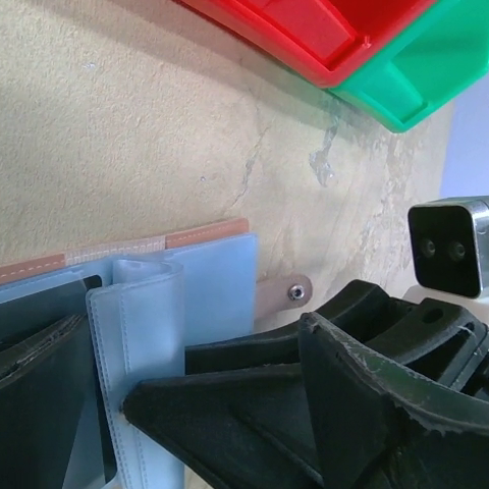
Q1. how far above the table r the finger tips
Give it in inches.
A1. 1.5 inches

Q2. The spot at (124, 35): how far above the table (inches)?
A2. 0.0 inches

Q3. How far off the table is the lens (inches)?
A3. 5.2 inches

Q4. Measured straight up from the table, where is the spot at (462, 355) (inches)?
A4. 4.4 inches

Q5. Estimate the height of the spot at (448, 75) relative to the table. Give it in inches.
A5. 2.3 inches

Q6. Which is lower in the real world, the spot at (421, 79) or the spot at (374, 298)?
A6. the spot at (421, 79)

